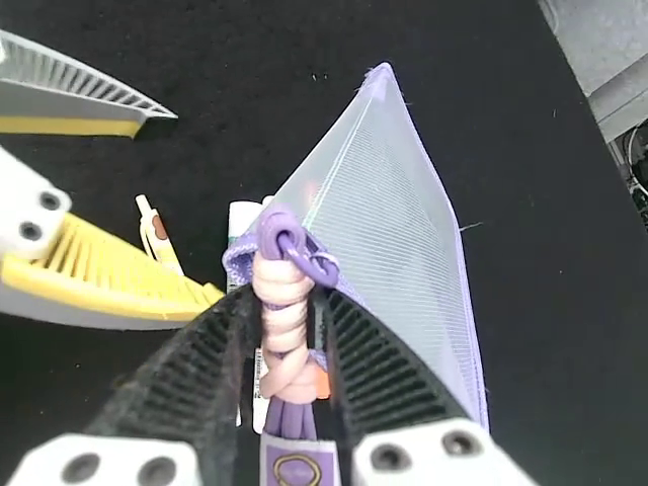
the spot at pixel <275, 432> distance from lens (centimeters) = 12.9
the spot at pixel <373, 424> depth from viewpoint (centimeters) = 8.4
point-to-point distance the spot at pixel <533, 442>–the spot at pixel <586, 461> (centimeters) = 5.4
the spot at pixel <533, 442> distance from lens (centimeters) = 33.6
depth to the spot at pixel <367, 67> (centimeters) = 33.7
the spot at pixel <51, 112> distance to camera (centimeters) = 15.3
